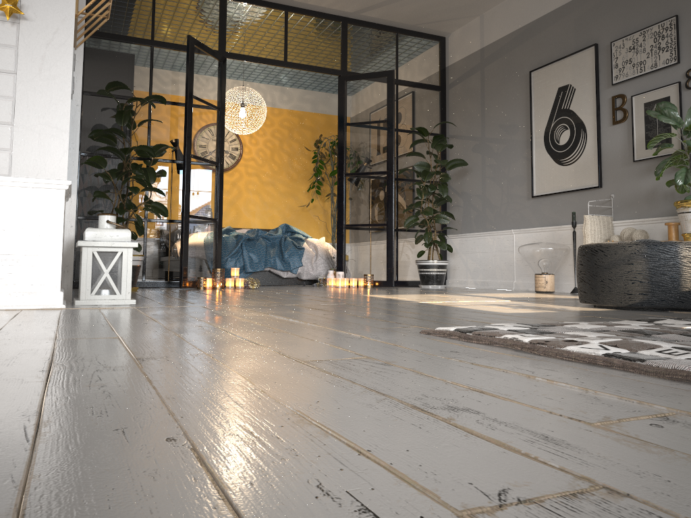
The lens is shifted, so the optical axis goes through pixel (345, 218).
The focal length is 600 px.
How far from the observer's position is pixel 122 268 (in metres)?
3.09

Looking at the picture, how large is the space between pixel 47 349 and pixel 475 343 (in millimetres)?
1052

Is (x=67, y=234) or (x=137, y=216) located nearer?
(x=67, y=234)

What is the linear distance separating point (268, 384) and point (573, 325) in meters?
1.19

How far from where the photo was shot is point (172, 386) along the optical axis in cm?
97

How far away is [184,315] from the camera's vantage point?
93.3 inches

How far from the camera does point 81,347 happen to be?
143 cm

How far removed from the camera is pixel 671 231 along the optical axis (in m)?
4.10

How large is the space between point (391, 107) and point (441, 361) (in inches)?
208

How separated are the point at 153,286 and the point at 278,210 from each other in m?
3.55

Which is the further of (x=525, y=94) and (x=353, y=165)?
(x=353, y=165)

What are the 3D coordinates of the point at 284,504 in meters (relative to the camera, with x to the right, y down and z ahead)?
(-0.05, 0.24, 0.49)

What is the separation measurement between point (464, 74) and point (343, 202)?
2.06 meters

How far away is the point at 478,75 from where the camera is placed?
658cm

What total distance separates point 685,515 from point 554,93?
547cm

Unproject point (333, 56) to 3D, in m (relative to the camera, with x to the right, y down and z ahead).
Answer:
(-0.13, -1.78, 6.57)

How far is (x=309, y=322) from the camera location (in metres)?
2.09

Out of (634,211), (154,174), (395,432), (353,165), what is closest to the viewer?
(395,432)

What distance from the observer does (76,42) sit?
324 cm

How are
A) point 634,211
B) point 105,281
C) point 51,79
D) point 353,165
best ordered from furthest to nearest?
point 353,165, point 634,211, point 105,281, point 51,79

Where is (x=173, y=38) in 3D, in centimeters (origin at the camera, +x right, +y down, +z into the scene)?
(-169, -177, 585)

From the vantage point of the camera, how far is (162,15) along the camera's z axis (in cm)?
583

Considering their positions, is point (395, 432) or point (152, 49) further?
point (152, 49)
